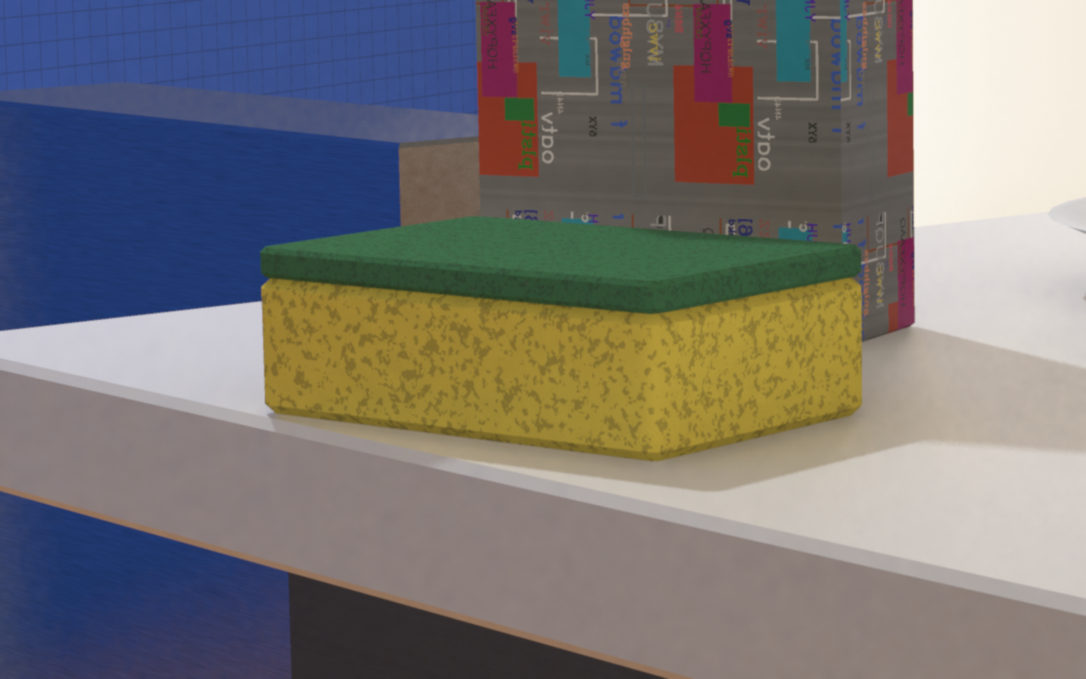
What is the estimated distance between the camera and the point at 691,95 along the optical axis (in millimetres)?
799

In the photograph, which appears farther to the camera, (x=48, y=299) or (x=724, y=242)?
(x=48, y=299)

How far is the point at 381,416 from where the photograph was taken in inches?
27.51

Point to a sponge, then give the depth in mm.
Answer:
(564, 333), 666 mm

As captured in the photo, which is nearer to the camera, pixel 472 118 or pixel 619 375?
pixel 619 375

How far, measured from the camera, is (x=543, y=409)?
67.2 cm

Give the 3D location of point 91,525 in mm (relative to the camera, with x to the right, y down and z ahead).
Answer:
(-424, 175, 3429)

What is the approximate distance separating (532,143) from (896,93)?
8.2 cm

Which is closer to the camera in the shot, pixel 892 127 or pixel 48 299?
pixel 892 127

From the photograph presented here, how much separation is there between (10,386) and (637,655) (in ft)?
0.72

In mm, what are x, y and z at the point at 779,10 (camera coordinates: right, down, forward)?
(51, -71, 785)

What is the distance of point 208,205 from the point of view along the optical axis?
10.507 feet

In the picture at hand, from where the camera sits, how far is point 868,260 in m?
0.80

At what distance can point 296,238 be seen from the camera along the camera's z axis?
309.4cm

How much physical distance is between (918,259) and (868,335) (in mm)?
146

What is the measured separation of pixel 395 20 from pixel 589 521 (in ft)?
14.48

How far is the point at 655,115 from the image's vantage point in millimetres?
804

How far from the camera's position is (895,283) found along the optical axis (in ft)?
2.66
